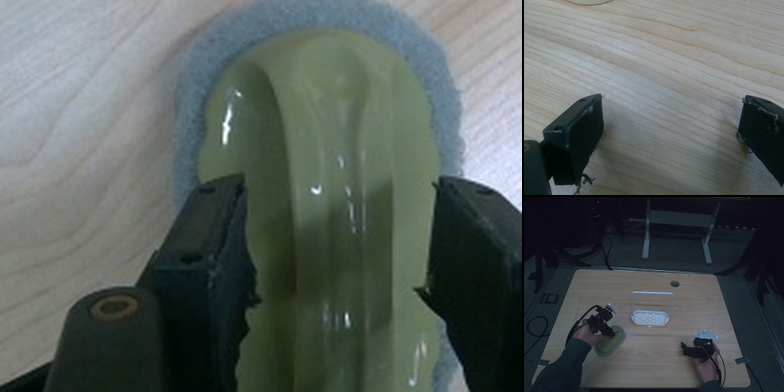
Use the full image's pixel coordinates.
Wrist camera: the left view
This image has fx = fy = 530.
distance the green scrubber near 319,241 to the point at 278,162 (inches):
0.8
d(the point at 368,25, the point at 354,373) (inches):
3.5
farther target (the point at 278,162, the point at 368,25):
point at 368,25
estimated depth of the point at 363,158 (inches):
4.7
